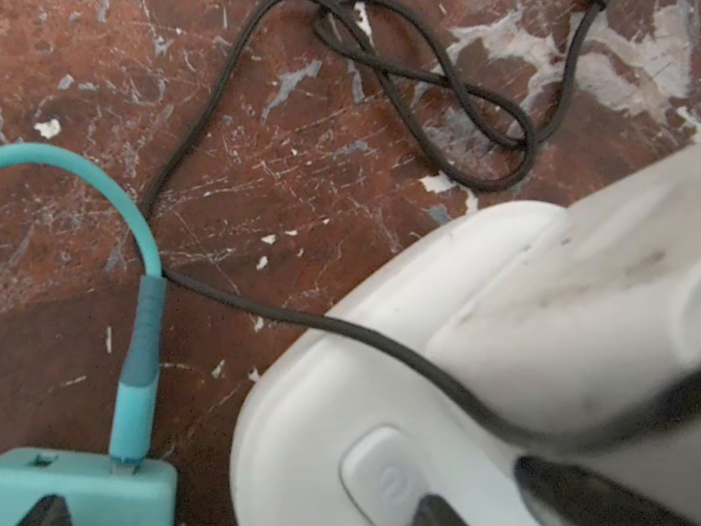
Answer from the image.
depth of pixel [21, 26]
Its depth is about 12.3 centimetres.
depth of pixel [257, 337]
Its depth is about 13.2 centimetres.
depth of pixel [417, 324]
Its depth is about 11.0 centimetres.
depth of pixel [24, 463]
Its depth is about 10.0 centimetres.
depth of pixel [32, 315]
Its depth is about 11.7 centimetres.
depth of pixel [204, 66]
Its depth is about 13.5 centimetres.
